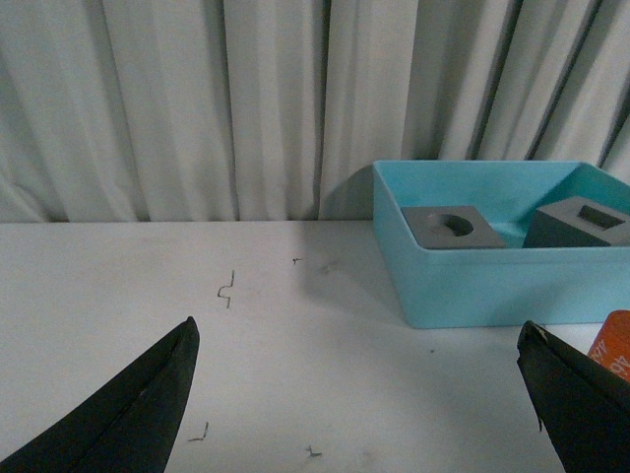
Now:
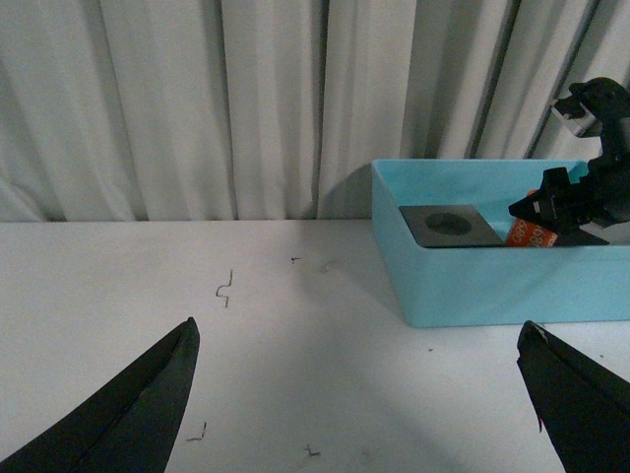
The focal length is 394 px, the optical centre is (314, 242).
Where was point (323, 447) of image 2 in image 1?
[324, 448]
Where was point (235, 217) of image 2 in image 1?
[237, 218]
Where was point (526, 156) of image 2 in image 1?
[527, 157]
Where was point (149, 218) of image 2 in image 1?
[151, 218]
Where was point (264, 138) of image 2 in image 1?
[266, 139]
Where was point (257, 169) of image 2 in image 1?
[259, 170]
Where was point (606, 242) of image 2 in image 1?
[608, 244]
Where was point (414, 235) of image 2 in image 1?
[416, 236]
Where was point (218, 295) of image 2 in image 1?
[219, 295]
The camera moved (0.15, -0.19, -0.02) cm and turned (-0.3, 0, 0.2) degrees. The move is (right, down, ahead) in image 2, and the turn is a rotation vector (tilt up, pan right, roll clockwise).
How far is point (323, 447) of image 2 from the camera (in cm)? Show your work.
In image 1: (324, 448)
Lens distortion: small
Corrected for the turn = (324, 448) rotated by (0.3, 0, -0.2) degrees = (325, 445)
Parallax in x = 325 - 323 = 2 px, too small to triangulate
Depth ≈ 30.5 cm
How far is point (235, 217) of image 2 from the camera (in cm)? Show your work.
In image 1: (237, 218)
Lens distortion: small
Corrected for the turn = (237, 218) rotated by (0.3, 0, -0.2) degrees = (237, 216)
Parallax in x = 237 - 235 = 2 px, too small to triangulate
Depth ≈ 61.2 cm
